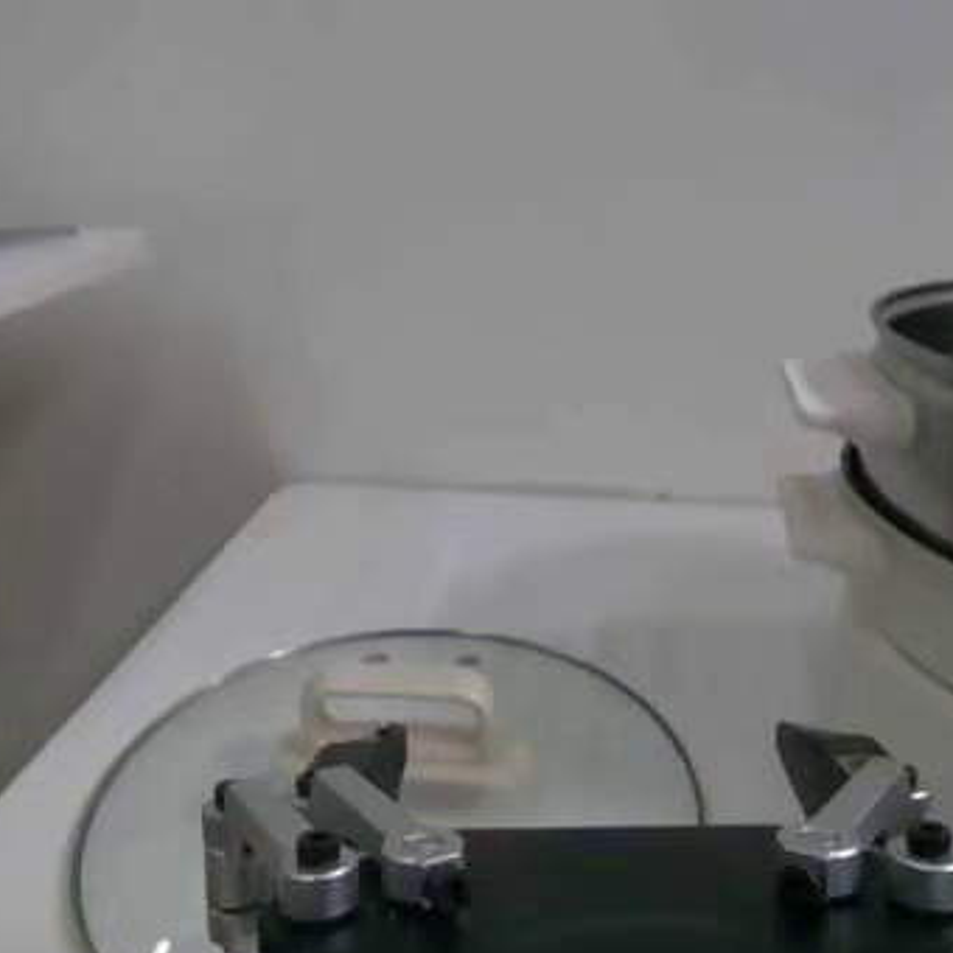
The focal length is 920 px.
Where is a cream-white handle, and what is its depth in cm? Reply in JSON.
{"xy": [847, 399], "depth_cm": 37.8}
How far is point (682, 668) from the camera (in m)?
0.541
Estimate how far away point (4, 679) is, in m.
0.892
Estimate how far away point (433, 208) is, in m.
0.685
